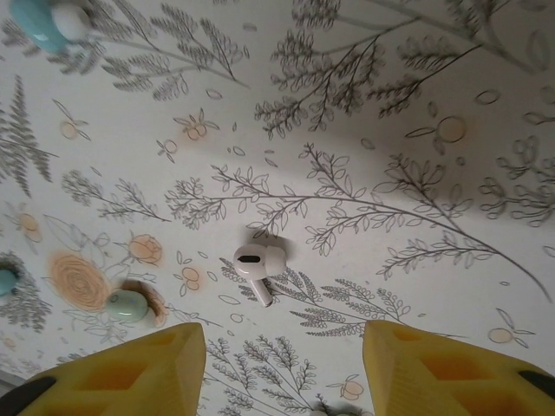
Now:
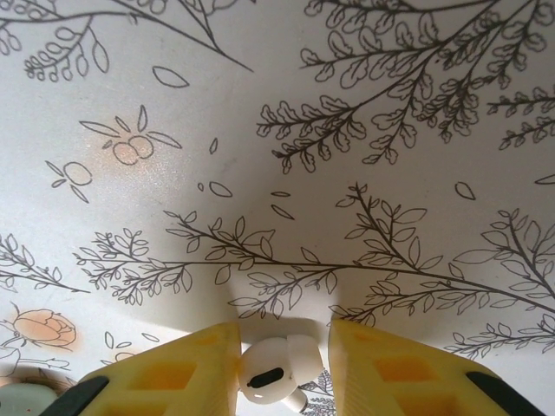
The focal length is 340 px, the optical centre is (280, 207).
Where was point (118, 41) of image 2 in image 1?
[192, 79]
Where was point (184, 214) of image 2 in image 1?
[221, 167]
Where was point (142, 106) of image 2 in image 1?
[201, 108]
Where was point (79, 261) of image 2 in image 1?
[167, 199]
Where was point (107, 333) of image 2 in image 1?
[179, 252]
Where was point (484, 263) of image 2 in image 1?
[392, 192]
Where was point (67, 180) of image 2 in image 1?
[165, 150]
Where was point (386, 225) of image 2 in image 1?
[328, 168]
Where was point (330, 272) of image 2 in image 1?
[302, 201]
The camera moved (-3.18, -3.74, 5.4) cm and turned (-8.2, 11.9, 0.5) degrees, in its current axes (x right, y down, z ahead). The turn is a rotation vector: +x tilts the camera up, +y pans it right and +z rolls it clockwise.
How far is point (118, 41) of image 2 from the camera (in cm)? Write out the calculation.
Match in image 1: (192, 79)
Lens distortion: small
Corrected for the turn = (192, 79) rotated by (8.2, -11.9, -0.5) degrees = (100, 7)
Parallax in y = 7 - 41 = -34 px
Pixels from centre = 7 - 207 = -200 px
Depth = (focal length * move down - pixels from centre * move ahead) / parallax = (340 * (-3.74) - (-200) * 5.4) / (-34) = (-1271.6 - (-1080)) / (-34) = -191.6 / (-34) = 5.6 cm
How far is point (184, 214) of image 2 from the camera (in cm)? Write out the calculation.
Match in image 1: (221, 167)
Lens distortion: small
Corrected for the turn = (221, 167) rotated by (8.2, -11.9, -0.5) degrees = (141, 113)
Parallax in y = 113 - 214 = -101 px
Pixels from centre = 113 - 207 = -94 px
Depth = (focal length * move down - pixels from centre * move ahead) / parallax = (340 * (-3.74) - (-94) * 5.4) / (-101) = (-1271.6 - (-507.6)) / (-101) = -764 / (-101) = 7.6 cm
